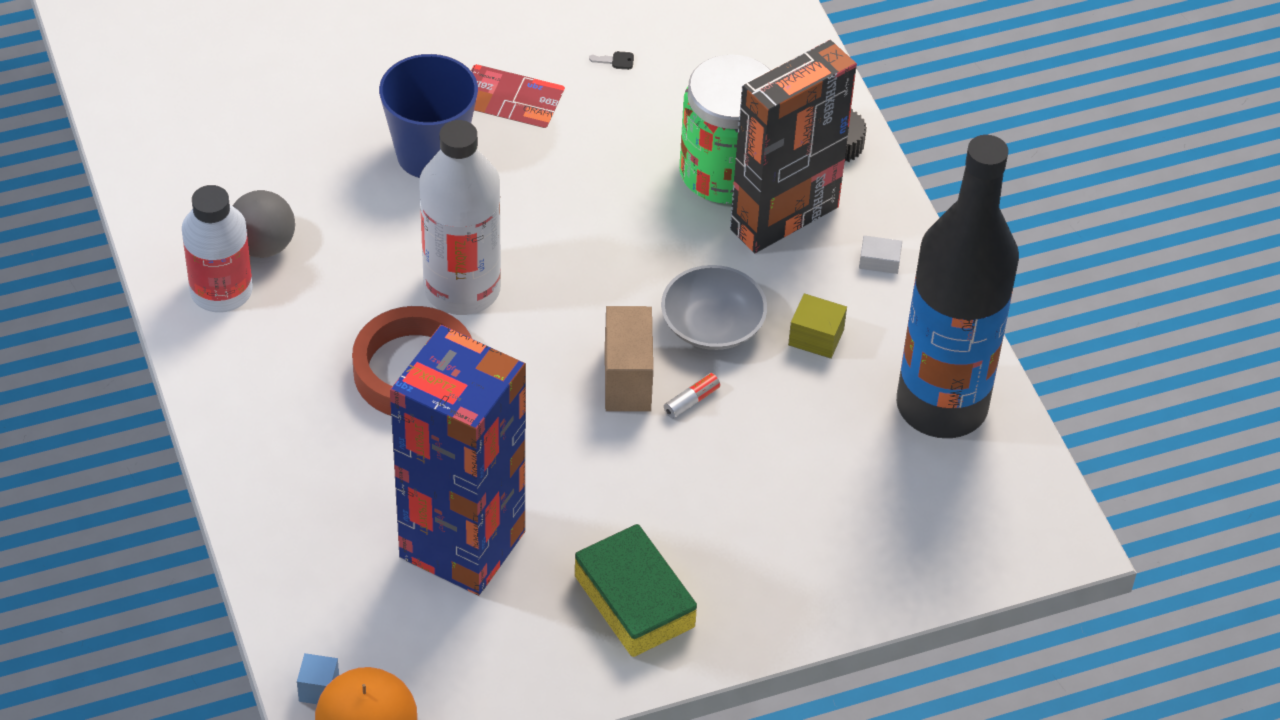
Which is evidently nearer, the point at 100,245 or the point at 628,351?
the point at 628,351

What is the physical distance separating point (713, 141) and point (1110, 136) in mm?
1418

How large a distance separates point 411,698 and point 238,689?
3.614ft

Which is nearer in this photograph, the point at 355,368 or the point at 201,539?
the point at 355,368

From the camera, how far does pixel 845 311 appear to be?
242.0 centimetres

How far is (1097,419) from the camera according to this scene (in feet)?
11.424

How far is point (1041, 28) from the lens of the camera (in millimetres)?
3892

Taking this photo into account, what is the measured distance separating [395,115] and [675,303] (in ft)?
0.933

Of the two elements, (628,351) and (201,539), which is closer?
(628,351)

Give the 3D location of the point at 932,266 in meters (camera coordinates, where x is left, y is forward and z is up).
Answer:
(-0.223, 2.240, 0.071)

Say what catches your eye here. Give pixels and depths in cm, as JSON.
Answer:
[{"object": "ball", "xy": [266, 222], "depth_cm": 243.3}, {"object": "box", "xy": [628, 358], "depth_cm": 234.8}]

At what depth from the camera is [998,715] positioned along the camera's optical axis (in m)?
3.219

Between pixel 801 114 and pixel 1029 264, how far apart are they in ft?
4.232

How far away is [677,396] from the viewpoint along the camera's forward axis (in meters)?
2.378

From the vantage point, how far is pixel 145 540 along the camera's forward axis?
3.330m

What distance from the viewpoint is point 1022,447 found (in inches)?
93.45

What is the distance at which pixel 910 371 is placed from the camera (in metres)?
2.342

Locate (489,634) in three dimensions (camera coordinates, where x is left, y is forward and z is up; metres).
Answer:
(0.115, 2.245, -0.209)
